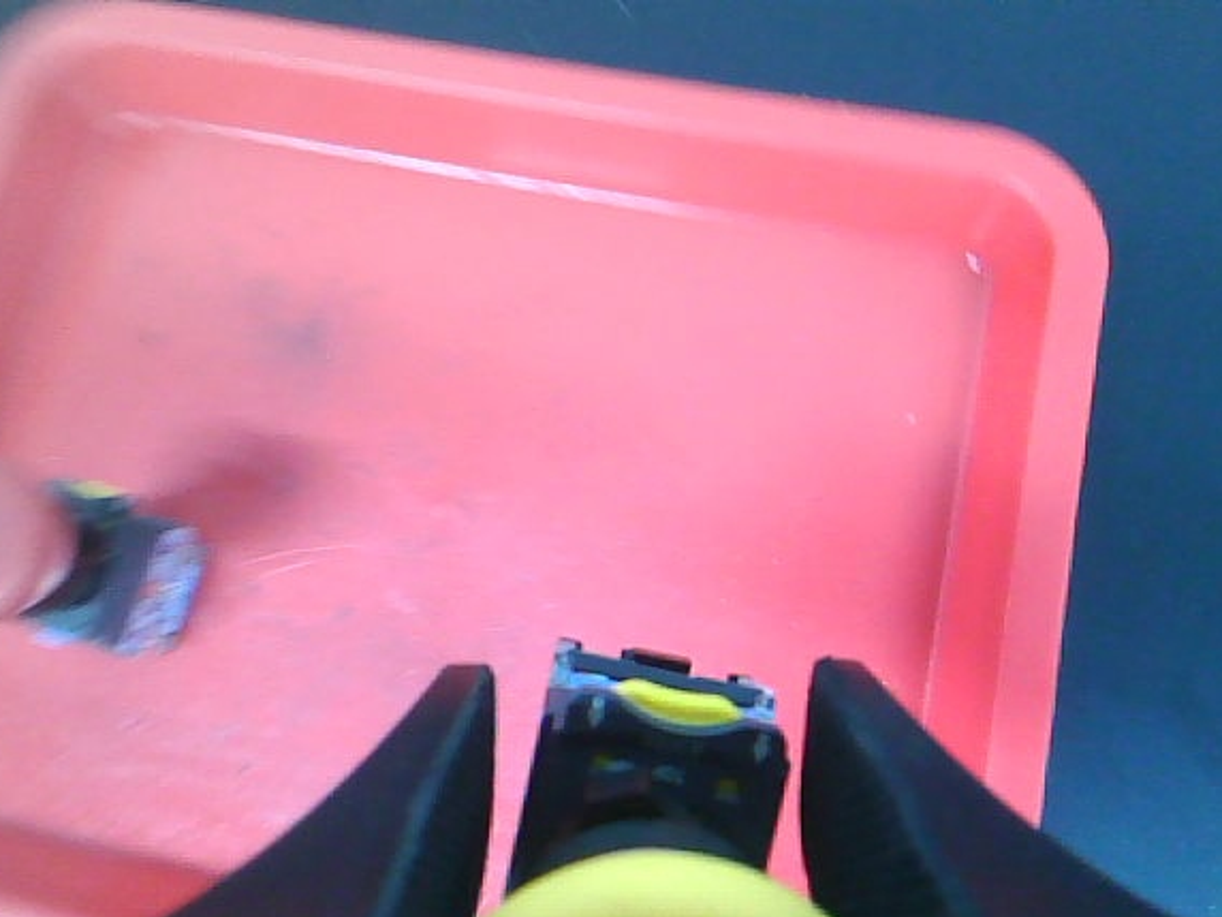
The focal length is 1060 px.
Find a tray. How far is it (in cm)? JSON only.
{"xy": [507, 353], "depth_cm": 31.6}
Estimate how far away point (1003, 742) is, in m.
0.256
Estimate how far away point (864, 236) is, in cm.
32.0
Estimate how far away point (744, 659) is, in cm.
29.2
